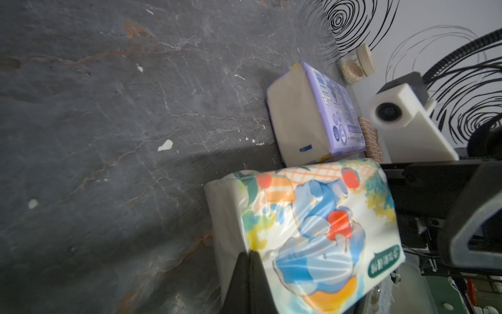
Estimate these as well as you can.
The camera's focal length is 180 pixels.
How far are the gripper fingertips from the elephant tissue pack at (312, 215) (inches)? 1.8 inches.
